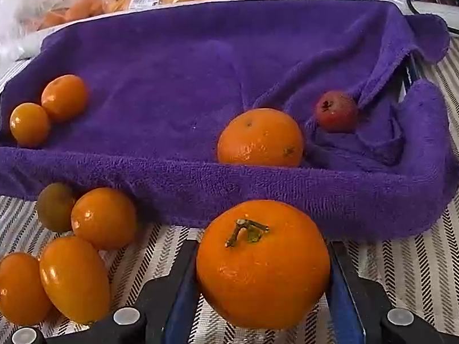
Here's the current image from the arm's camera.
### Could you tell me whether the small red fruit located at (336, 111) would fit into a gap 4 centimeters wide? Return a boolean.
true

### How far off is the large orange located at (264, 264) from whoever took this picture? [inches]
3.6 inches

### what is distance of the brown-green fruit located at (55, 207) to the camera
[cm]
16.2 centimeters

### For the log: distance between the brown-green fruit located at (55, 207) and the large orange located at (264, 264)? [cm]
13.1 centimeters

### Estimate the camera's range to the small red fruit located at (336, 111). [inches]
7.2 inches

